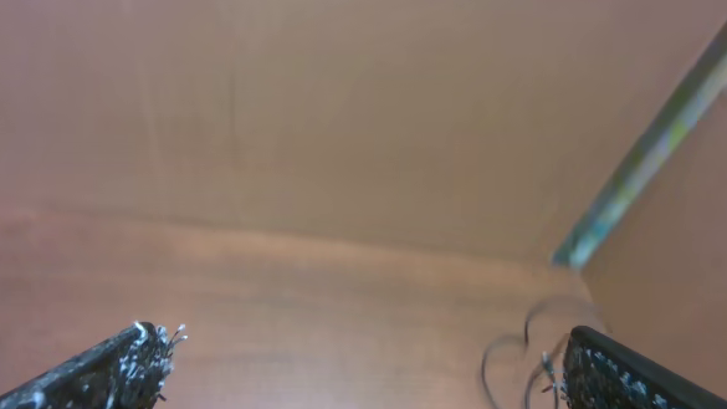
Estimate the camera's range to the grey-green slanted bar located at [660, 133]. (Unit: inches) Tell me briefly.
I'd estimate 25.8 inches.
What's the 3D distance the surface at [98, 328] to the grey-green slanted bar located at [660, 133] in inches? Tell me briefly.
Close to 37.7 inches.
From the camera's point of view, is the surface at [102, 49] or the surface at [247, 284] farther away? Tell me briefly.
The surface at [247, 284] is further.
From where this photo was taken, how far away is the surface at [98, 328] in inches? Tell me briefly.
Somewhere near 24.7 inches.
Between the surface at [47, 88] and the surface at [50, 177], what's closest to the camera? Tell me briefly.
The surface at [47, 88] is closest.
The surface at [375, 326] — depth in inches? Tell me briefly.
27.5 inches.
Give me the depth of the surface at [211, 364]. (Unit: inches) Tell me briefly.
Roughly 24.1 inches from the viewpoint.
